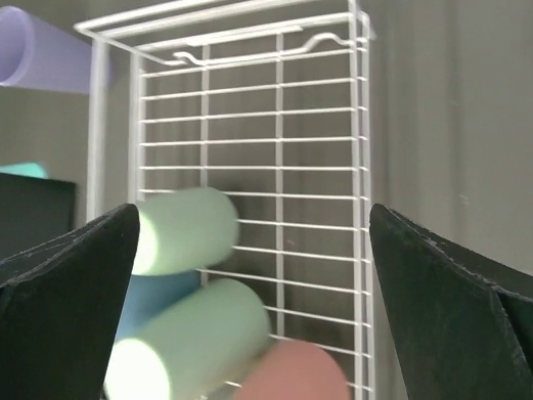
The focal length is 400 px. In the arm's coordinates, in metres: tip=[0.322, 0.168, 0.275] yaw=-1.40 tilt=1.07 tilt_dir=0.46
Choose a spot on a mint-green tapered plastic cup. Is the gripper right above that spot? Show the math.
Mint-green tapered plastic cup: pixel (189, 225)
Spot straight below the gripper: (382, 212)
Gap right in the image ~ -0.135 m
Gap up in the image ~ -0.013 m
Image right, in the arm's axes = (cos(yaw), sin(yaw)) = (cos(-1.40), sin(-1.40)) = (0.170, -0.985)
Image up, in the arm's axes = (-sin(yaw), cos(yaw)) = (0.985, 0.170)
Move = gap right * image right + gap up * image up = -0.135 * (0.170, -0.985) + (-0.013) * (0.985, 0.170) = (-0.036, 0.131) m
Target = tip + move = (0.322, 0.168) + (-0.036, 0.131) = (0.286, 0.299) m
Distance to move = sqrt((-0.036)**2 + 0.131**2) = 0.136 m
Lined up (within 0.02 m)? 0.136 >= 0.02, so no
